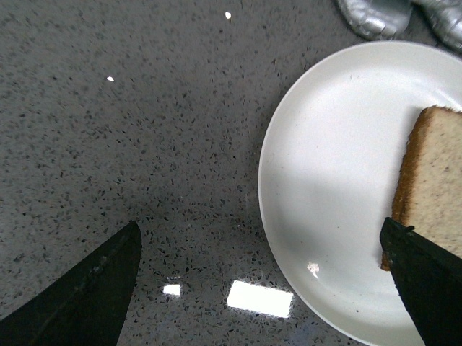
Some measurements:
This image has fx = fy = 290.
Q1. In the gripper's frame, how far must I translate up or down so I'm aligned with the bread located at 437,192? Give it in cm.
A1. 2.5 cm down.

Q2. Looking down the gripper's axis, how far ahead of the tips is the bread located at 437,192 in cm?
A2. 6.2 cm.

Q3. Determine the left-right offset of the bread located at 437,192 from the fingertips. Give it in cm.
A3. 11.2 cm to the right.

